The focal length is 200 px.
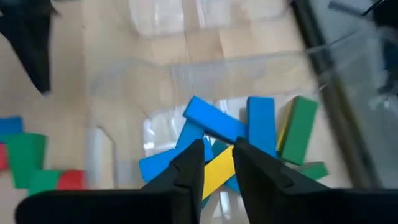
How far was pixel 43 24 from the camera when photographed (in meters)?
0.177

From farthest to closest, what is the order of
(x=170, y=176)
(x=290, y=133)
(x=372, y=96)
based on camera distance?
(x=372, y=96) > (x=290, y=133) > (x=170, y=176)

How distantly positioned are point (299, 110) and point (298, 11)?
16.0cm

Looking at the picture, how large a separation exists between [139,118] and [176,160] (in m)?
0.190

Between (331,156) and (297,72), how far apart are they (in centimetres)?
11.6

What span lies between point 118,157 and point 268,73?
0.723 feet

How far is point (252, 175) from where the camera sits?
7.8cm

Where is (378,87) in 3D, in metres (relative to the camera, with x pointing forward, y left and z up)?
(0.253, -0.226, 0.032)

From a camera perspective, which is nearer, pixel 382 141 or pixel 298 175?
pixel 298 175

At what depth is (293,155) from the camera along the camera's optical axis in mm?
214

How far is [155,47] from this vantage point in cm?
28.1

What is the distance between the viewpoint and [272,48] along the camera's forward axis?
0.928 feet

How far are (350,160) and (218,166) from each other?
16.4 centimetres

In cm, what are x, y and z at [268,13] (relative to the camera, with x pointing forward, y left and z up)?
(29.8, -10.2, 14.9)

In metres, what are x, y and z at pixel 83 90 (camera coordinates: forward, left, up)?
(0.263, 0.153, 0.030)

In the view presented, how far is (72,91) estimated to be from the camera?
263 mm

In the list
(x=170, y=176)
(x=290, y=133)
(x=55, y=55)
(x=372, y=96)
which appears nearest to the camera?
(x=170, y=176)

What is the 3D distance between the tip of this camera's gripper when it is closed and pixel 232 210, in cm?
15.4

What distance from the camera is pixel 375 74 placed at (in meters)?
0.257

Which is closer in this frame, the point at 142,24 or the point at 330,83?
the point at 330,83

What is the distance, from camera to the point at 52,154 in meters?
0.243

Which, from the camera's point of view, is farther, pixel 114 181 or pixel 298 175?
pixel 114 181

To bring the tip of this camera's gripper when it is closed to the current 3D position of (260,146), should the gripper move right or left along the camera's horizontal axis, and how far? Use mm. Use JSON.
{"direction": "right", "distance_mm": 54}

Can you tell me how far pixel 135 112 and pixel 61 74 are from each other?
0.116 metres

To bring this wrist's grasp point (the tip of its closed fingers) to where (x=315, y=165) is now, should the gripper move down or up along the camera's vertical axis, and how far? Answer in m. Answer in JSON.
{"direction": "down", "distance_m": 0.038}

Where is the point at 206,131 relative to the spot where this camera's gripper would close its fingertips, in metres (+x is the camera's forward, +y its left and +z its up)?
(0.120, 0.003, -0.003)

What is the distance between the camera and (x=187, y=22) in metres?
0.291
